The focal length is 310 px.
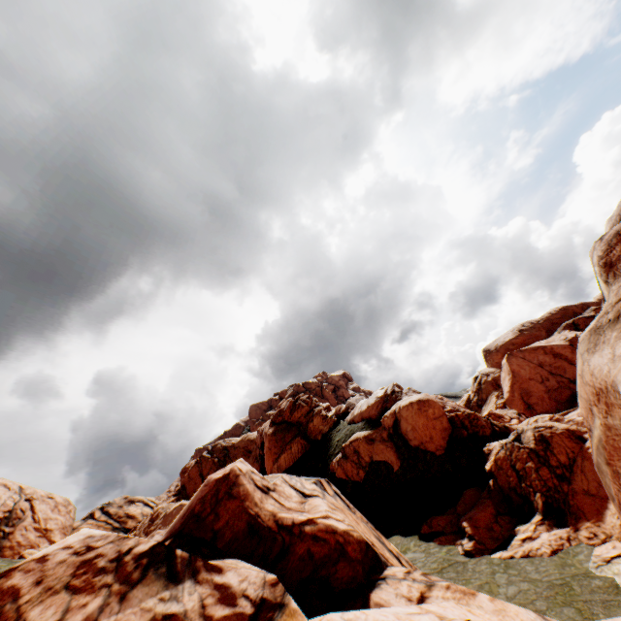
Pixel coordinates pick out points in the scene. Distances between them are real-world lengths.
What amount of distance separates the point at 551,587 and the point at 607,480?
1034cm

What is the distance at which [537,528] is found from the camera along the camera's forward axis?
1756cm

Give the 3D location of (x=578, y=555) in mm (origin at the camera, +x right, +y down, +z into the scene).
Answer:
(13055, 11922, 15109)

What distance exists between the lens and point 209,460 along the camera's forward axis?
197 ft

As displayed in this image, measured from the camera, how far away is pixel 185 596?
287 inches

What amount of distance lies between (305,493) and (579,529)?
1495 centimetres

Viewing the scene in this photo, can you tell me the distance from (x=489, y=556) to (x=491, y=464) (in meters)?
7.12

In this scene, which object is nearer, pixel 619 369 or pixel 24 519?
pixel 619 369

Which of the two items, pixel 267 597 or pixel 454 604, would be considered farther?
pixel 267 597

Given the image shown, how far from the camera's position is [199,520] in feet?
33.7

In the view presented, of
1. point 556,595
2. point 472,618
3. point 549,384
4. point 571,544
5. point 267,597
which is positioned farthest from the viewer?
point 549,384

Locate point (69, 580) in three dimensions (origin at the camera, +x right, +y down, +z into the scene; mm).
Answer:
(-5603, 6279, 7215)

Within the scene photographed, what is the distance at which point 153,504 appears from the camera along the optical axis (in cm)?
7750

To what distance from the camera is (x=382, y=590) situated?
9.75 m

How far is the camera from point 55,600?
6770 millimetres

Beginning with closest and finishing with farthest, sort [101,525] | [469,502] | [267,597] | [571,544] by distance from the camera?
[267,597] < [571,544] < [469,502] < [101,525]

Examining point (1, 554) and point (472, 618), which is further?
point (1, 554)

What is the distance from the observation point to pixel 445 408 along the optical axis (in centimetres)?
3203

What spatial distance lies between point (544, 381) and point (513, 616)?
5208 centimetres

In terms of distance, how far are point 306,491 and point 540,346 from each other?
56158mm

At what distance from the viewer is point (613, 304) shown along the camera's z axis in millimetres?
8320

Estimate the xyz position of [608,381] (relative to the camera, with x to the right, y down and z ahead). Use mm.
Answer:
(6663, 1593, 6934)

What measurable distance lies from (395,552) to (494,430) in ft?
55.0
